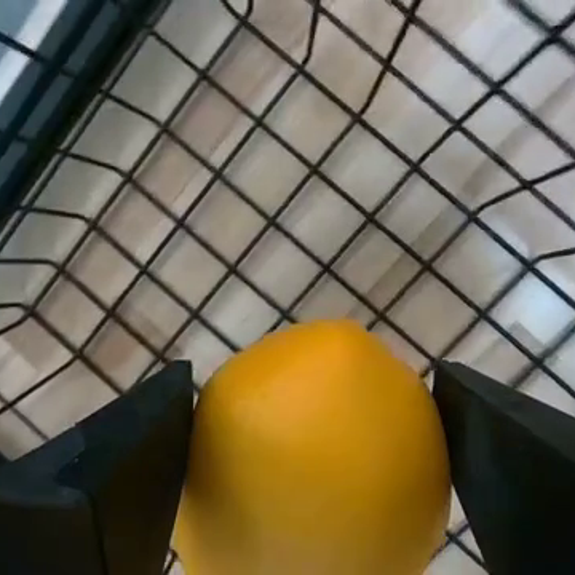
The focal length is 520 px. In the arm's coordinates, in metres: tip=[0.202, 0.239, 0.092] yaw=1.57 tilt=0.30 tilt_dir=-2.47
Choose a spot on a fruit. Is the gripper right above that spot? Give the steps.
Fruit: pixel (315, 440)
Where the gripper would land: (315, 382)
Offset right in the picture: about 0.003 m
Offset up in the picture: about -0.002 m
Picture right, in the arm's axes = (cos(yaw), sin(yaw)) = (cos(1.57), sin(1.57)) = (0.001, 1.000)
Picture up, in the arm's axes = (-sin(yaw), cos(yaw)) = (-1.000, 0.001)
Move = offset right * picture right + offset up * picture up = 0.003 * (0.001, 1.000) + (-0.002) * (-1.000, 0.001) = (0.002, 0.003) m
New position = tip + move = (0.202, 0.239) + (0.002, 0.003) = (0.204, 0.242) m
Distance to move = sqrt(0.002^2 + 0.003^2) = 0.004 m
Lined up (within 0.02 m)? 0.004 < 0.02, so yes
